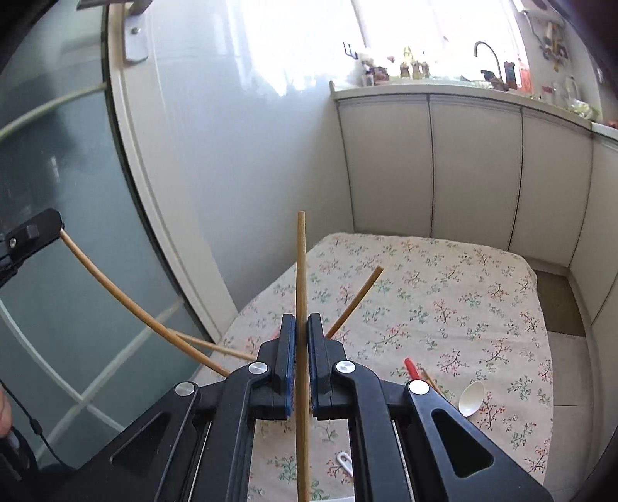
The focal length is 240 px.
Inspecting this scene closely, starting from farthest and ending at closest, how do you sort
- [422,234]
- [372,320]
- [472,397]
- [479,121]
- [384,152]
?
1. [422,234]
2. [384,152]
3. [479,121]
4. [372,320]
5. [472,397]

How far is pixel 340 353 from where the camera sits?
9.1 cm

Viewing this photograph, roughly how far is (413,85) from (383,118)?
203mm

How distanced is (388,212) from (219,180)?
2.636 feet

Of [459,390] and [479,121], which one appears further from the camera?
[479,121]

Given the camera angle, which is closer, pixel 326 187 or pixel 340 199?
pixel 326 187

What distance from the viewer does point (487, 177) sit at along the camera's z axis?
0.681 m

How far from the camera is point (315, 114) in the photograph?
30.22 inches

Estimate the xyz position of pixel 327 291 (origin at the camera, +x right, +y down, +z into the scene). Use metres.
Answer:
(0.054, 0.064, 0.498)

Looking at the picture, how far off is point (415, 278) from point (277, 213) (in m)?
0.436

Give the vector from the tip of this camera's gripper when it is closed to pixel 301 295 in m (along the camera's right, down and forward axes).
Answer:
(-0.002, -0.017, 0.004)

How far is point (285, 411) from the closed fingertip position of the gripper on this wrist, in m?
0.065

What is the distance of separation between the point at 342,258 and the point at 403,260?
0.153m

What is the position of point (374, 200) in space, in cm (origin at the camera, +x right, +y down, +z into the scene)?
(34.3, -28.3, 105.3)

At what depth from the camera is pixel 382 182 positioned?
3.217ft

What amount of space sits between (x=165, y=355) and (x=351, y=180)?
102.7cm

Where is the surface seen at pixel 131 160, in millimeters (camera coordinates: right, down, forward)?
(-227, -134, 235)

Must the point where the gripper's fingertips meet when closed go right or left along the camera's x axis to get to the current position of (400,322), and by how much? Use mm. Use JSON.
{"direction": "right", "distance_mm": 176}

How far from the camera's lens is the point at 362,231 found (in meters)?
1.191

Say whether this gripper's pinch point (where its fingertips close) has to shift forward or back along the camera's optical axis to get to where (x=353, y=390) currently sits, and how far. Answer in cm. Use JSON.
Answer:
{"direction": "back", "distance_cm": 6.0}

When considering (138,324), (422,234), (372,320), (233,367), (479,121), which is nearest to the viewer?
(138,324)

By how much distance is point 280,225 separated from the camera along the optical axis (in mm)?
727

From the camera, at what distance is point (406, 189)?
0.930m

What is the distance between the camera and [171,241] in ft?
1.037

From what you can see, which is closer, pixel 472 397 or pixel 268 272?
pixel 472 397

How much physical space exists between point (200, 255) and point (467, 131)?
97.2 centimetres

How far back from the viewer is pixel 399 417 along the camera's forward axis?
0.061m
